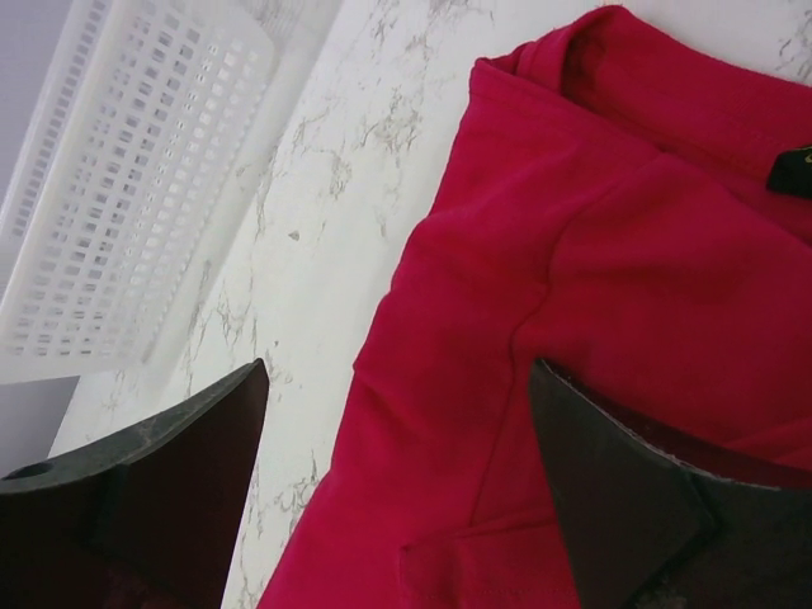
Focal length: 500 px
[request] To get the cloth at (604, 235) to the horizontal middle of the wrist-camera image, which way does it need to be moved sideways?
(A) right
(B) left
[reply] B
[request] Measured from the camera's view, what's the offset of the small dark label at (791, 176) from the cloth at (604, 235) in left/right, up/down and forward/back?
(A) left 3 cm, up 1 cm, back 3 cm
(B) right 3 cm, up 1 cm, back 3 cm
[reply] B
